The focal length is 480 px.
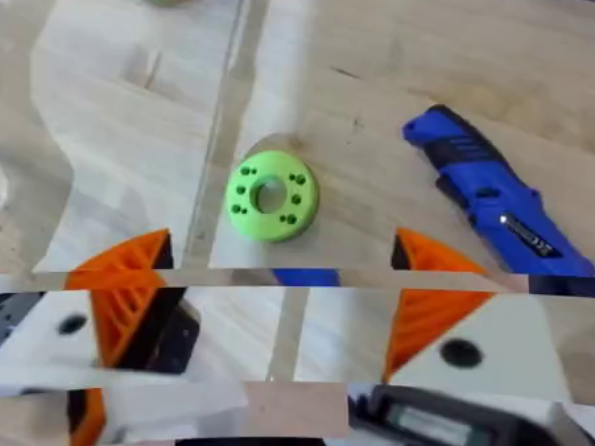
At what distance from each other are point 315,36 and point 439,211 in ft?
0.710

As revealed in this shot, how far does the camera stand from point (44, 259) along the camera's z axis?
54.3 cm

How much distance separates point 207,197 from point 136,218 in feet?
0.288

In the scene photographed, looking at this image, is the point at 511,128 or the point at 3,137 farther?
the point at 3,137

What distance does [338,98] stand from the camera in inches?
18.63

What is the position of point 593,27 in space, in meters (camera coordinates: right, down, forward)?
(0.249, -0.166, 0.421)

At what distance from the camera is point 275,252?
0.469 metres

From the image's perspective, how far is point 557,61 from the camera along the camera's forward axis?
1.394 feet

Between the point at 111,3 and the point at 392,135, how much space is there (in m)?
0.383

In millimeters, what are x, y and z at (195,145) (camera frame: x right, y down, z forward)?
(-109, -83, 509)

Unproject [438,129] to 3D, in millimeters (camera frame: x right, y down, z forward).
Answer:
(116, -77, 407)

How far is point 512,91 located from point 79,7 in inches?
20.00

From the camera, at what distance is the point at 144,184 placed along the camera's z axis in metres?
0.520

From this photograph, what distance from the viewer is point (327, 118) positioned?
473 mm

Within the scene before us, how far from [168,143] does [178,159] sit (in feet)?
0.078

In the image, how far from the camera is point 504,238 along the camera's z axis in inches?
15.12

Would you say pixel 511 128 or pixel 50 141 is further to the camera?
pixel 50 141

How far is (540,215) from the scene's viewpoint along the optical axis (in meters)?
0.381

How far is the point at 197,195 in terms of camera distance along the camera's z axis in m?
0.500

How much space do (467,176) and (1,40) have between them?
1.989 feet
